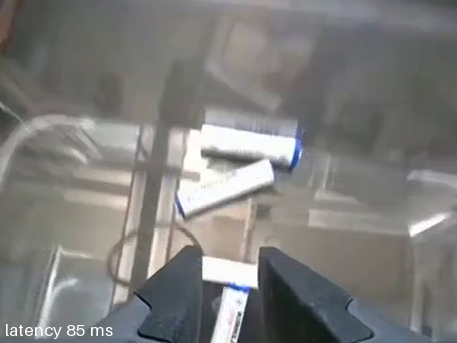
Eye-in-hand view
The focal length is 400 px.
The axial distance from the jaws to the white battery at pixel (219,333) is 4 centimeters.
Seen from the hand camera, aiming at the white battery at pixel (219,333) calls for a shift down.
